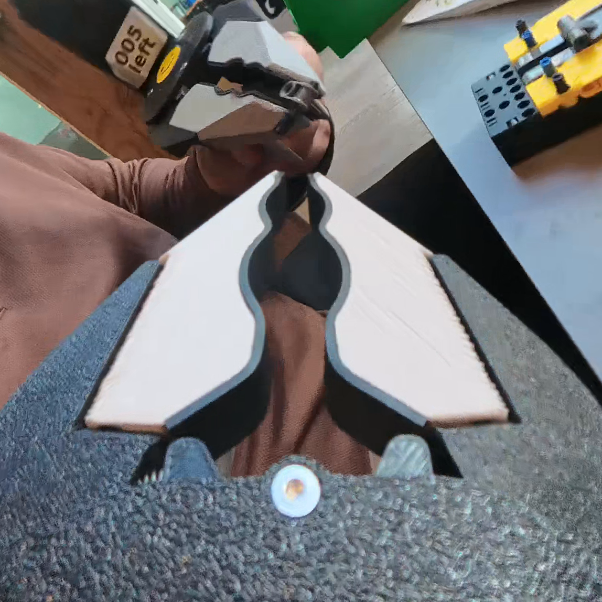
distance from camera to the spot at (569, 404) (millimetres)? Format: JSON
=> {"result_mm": 71}
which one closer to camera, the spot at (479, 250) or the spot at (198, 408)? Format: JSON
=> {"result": "spot at (198, 408)"}
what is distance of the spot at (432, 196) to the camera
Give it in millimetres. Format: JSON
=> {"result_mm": 413}
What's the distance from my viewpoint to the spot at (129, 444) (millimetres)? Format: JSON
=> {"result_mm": 65}
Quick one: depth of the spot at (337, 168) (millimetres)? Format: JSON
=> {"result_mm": 1733}
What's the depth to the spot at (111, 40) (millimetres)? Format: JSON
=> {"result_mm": 221}
